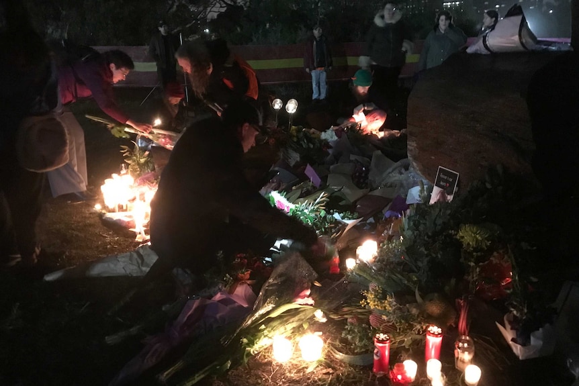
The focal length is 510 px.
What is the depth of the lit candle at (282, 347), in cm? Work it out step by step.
Edge pixels: (282, 335), (282, 363)
Real span ≈ 15.1 cm
Span in the image = 363 − 335 = 28 px
Depth = focal length × real span ÷ span in the image = 510 × 15.1 ÷ 28 = 275.0 cm
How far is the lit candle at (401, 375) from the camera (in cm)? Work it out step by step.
Edge pixels: (400, 362), (400, 385)
Real span ≈ 11.7 cm
Span in the image = 385 − 362 = 23 px
Depth = focal length × real span ÷ span in the image = 510 × 11.7 ÷ 23 = 259.4 cm
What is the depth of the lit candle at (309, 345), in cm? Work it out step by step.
Edge pixels: (311, 333), (311, 362)
Real span ≈ 15.9 cm
Span in the image = 362 − 333 = 29 px
Depth = focal length × real span ÷ span in the image = 510 × 15.9 ÷ 29 = 279.6 cm
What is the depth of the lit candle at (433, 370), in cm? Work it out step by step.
Edge pixels: (431, 358), (431, 379)
Real span ≈ 10.4 cm
Span in the image = 379 − 358 = 21 px
Depth = focal length × real span ÷ span in the image = 510 × 10.4 ÷ 21 = 252.6 cm
